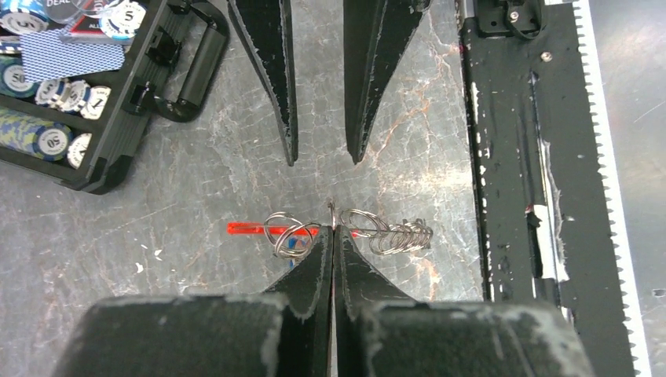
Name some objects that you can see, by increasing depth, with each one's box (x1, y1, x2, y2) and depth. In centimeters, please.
poker chip: [0, 108, 72, 161], 32.8 cm
poker chip: [99, 16, 135, 40], 34.6 cm
poker chip: [80, 86, 111, 119], 34.8 cm
poker chip: [67, 133, 92, 169], 34.8 cm
poker chip: [59, 80, 91, 114], 34.9 cm
poker chip: [108, 1, 146, 34], 35.0 cm
poker chip: [35, 79, 71, 108], 35.3 cm
red plastic stick: [227, 222, 318, 236], 35.6 cm

